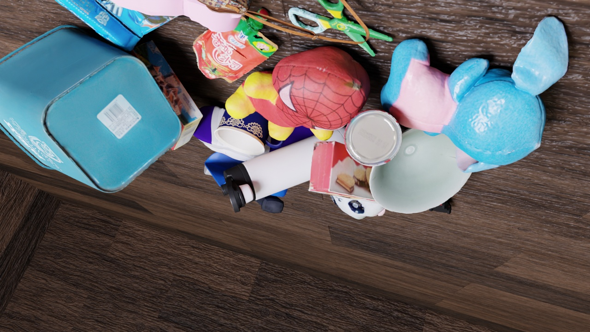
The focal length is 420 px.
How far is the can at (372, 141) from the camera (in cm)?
54.1
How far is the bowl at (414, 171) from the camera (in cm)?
66.7
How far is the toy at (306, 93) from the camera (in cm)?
57.3
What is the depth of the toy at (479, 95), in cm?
48.7
